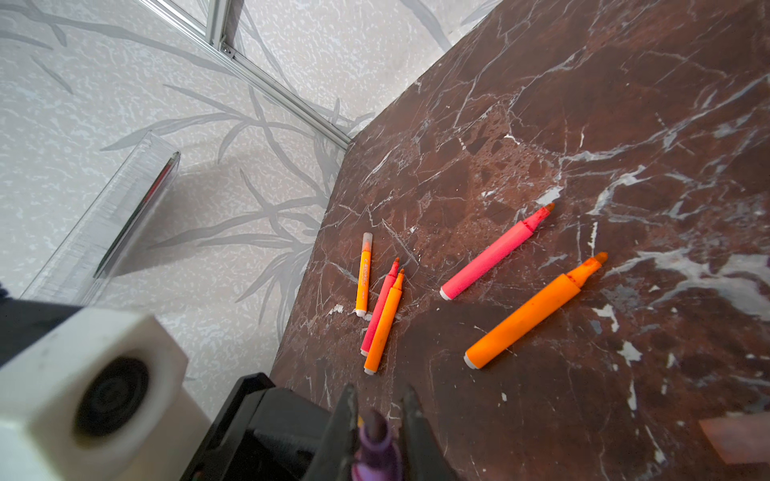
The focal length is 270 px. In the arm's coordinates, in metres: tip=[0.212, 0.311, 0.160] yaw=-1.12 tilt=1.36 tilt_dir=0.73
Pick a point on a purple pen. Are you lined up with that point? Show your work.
Purple pen: at (378, 465)
Where the gripper would land if it went straight down: (569, 443)
Gap right in the image ~ 0.022 m (as if seen from straight overhead; perspective puts the point's pixel left of the landing spot)
Gap up in the image ~ -0.021 m
Image right, in the arm's axes = (cos(yaw), sin(yaw)) = (cos(-1.12), sin(-1.12)) = (0.436, -0.900)
Image up, in the arm's axes = (-sin(yaw), cos(yaw)) = (0.900, 0.436)
Move = gap right * image right + gap up * image up = 0.022 * (0.436, -0.900) + (-0.021) * (0.900, 0.436) = (-0.009, -0.029) m
Target = tip + move = (0.212, 0.311) + (-0.009, -0.029) = (0.203, 0.282) m
Distance to move = sqrt((-0.009)**2 + (-0.029)**2) = 0.030 m
Lined up (within 0.02 m)? 0.030 >= 0.02, so no
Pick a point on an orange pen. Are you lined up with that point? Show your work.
Orange pen: at (562, 289)
Where the gripper would land if it went straight down: (569, 443)
Gap right in the image ~ 0.038 m (as if seen from straight overhead; perspective puts the point's pixel left of the landing spot)
Gap up in the image ~ 0.077 m
Image right, in the arm's axes = (cos(yaw), sin(yaw)) = (cos(-1.12), sin(-1.12)) = (0.436, -0.900)
Image up, in the arm's axes = (-sin(yaw), cos(yaw)) = (0.900, 0.436)
Move = gap right * image right + gap up * image up = 0.038 * (0.436, -0.900) + 0.077 * (0.900, 0.436) = (0.086, -0.001) m
Target = tip + move = (0.212, 0.311) + (0.086, -0.001) = (0.298, 0.310) m
Distance to move = sqrt(0.086**2 + (-0.001)**2) = 0.086 m
Lined up (within 0.02 m)? 0.086 >= 0.02, so no
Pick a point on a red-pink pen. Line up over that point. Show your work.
Red-pink pen: at (522, 231)
Where the gripper would land if it went straight down: (569, 443)
Gap right in the image ~ 0.033 m (as if seen from straight overhead; perspective puts the point's pixel left of the landing spot)
Gap up in the image ~ 0.134 m
Image right, in the arm's axes = (cos(yaw), sin(yaw)) = (cos(-1.12), sin(-1.12)) = (0.436, -0.900)
Image up, in the arm's axes = (-sin(yaw), cos(yaw)) = (0.900, 0.436)
Move = gap right * image right + gap up * image up = 0.033 * (0.436, -0.900) + 0.134 * (0.900, 0.436) = (0.135, 0.029) m
Target = tip + move = (0.212, 0.311) + (0.135, 0.029) = (0.347, 0.340) m
Distance to move = sqrt(0.135**2 + 0.029**2) = 0.138 m
Lined up before moving (within 0.02 m)? 0.138 >= 0.02, so no
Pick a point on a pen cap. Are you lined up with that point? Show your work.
Pen cap: at (367, 236)
Where the gripper would land if it went straight down: (569, 443)
Gap right in the image ~ -0.180 m
Gap up in the image ~ 0.289 m
Image right, in the arm's axes = (cos(yaw), sin(yaw)) = (cos(-1.12), sin(-1.12)) = (0.436, -0.900)
Image up, in the arm's axes = (-sin(yaw), cos(yaw)) = (0.900, 0.436)
Move = gap right * image right + gap up * image up = -0.180 * (0.436, -0.900) + 0.289 * (0.900, 0.436) = (0.182, 0.288) m
Target = tip + move = (0.212, 0.311) + (0.182, 0.288) = (0.394, 0.599) m
Distance to move = sqrt(0.182**2 + 0.288**2) = 0.341 m
Lined up (within 0.02 m)? 0.341 >= 0.02, so no
